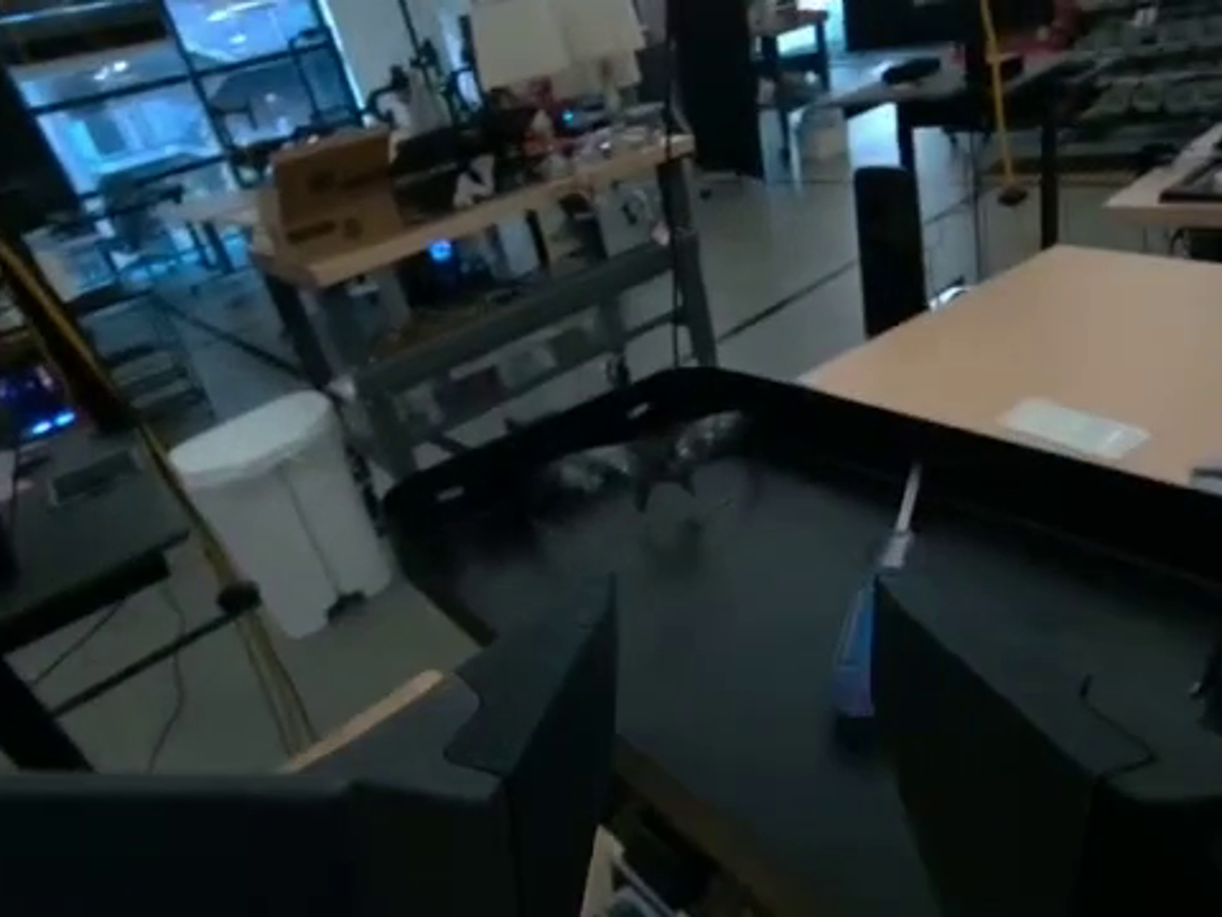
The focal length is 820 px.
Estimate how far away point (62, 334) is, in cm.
111.2
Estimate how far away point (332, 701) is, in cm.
207.8
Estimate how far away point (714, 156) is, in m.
5.035
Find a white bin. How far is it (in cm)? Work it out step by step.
Position in the image: (273, 487)
Endpoints: (243, 417), (340, 596)
Size in pixels = √((340 − 243)² + (596 − 417)²) = 204 px
True size ≈ 58.0 cm
Depth = focal length × true size ÷ size in pixels = 820 × 58.0 ÷ 204 = 233.1 cm
